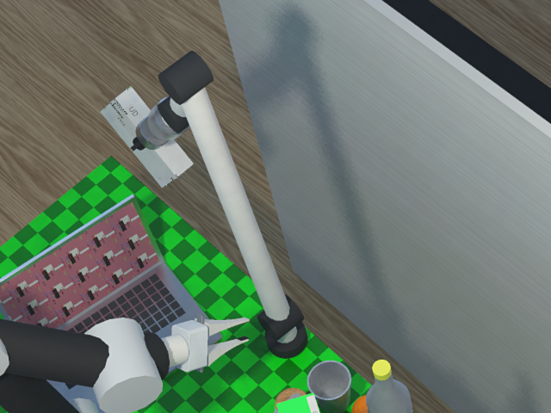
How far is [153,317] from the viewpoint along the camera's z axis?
11.336 ft

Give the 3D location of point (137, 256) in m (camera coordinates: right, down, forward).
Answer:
(-0.264, 0.096, 3.472)

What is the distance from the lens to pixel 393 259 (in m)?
3.890

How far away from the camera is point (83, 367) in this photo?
9.464 feet

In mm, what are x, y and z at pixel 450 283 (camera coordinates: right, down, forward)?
(358, 158, 3709)

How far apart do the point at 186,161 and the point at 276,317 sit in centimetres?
32.6

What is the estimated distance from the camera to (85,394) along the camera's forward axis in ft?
11.114

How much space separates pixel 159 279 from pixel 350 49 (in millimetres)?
596

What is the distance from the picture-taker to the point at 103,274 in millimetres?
3450

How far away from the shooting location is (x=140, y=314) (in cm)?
346.2

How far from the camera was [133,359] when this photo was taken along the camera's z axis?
2.898 m

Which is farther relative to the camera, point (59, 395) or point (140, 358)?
point (59, 395)

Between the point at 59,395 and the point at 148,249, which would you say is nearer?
the point at 59,395

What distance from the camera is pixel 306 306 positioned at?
4492 millimetres

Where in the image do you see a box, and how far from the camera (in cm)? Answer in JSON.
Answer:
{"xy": [126, 126], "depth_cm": 326.0}

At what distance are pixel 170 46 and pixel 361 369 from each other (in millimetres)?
1152

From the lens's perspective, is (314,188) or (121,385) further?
(314,188)

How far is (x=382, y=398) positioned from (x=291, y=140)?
38.00 inches
